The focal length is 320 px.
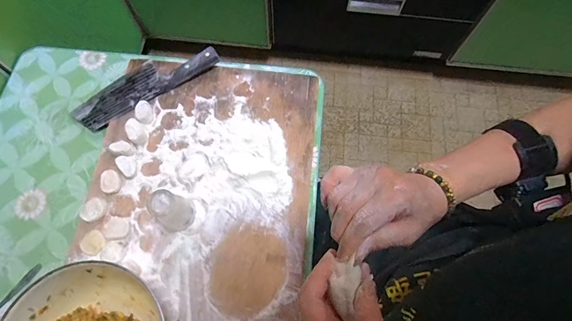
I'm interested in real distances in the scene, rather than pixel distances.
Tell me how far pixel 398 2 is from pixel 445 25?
18.4cm

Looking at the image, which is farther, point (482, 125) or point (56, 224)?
point (482, 125)

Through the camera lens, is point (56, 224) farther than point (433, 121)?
No

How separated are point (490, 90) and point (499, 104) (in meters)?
0.059

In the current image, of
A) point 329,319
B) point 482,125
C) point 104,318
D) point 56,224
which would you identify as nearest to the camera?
point 329,319

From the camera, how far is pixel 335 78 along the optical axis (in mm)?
1197

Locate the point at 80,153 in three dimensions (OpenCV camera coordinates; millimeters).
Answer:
(-360, -12, 562)

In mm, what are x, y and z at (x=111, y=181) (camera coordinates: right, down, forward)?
(-279, 34, 515)

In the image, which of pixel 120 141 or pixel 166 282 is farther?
pixel 120 141

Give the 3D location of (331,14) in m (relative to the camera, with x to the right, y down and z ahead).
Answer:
(0.149, -0.478, 1.054)

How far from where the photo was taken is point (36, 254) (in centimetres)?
50.8

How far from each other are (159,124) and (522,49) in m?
1.115

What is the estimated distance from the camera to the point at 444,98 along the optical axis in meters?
1.170

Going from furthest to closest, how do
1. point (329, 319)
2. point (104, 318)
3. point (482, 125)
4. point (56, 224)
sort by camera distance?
1. point (482, 125)
2. point (56, 224)
3. point (104, 318)
4. point (329, 319)

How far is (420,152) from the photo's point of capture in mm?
1111

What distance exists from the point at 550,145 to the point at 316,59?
1.041 metres

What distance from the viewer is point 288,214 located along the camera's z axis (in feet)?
1.673

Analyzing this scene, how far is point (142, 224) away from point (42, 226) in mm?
169

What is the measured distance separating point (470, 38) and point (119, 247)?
1096mm

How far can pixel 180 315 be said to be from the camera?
0.460 meters

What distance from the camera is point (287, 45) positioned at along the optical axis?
4.051 feet

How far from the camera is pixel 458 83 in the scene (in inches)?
47.02

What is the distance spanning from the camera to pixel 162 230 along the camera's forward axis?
0.501 meters
